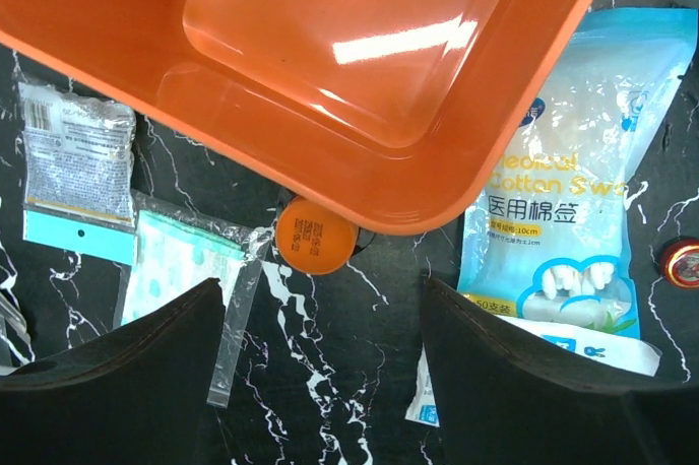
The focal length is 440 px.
TCP to the plastic bag at pixel column 545, row 237 along tool axis: 0.055 m
the small orange disc at pixel column 317, row 237 camera range: 0.153 m
lateral correction for the plastic bag at pixel column 545, row 237: right
